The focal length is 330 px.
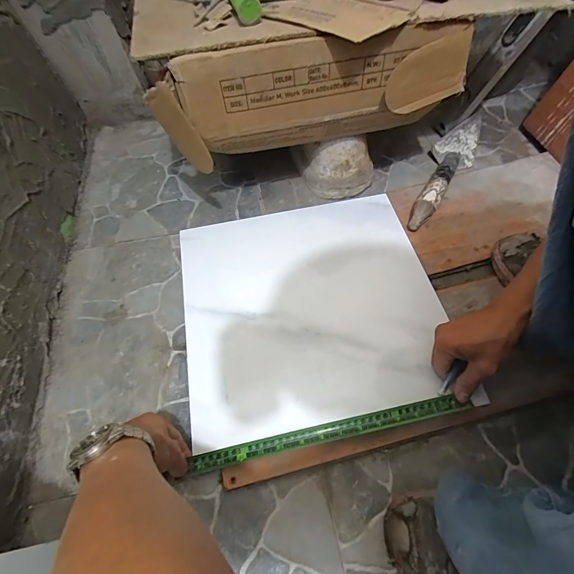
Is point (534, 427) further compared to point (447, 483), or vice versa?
point (534, 427)

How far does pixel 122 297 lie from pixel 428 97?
0.593 meters

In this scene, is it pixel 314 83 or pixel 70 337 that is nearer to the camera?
pixel 314 83

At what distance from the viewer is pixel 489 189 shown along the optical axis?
645 mm

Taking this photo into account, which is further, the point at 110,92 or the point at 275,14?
the point at 110,92

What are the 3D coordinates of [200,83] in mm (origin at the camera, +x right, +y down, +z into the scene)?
(-116, -274, 440)

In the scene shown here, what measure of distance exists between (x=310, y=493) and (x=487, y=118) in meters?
0.870

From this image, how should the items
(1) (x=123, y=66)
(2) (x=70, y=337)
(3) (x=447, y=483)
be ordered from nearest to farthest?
(3) (x=447, y=483) < (2) (x=70, y=337) < (1) (x=123, y=66)

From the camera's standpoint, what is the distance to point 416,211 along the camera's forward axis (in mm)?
589

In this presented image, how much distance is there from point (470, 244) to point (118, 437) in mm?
595

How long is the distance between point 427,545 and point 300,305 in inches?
13.08

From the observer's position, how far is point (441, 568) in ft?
1.117

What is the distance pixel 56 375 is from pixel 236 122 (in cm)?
47.1

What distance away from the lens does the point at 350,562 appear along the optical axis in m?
0.385

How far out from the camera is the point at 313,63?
1.465ft

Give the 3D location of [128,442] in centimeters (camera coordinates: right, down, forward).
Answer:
(-13.6, 13.4, 28.0)

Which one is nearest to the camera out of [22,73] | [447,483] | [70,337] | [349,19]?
[447,483]

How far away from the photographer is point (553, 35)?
2.421 feet

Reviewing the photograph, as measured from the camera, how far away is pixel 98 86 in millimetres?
719

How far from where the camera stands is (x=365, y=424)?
16.94 inches

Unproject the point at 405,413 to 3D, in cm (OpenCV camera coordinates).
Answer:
(15.8, 16.7, 43.4)

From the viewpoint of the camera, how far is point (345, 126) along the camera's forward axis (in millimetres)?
548

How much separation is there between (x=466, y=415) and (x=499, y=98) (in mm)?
763
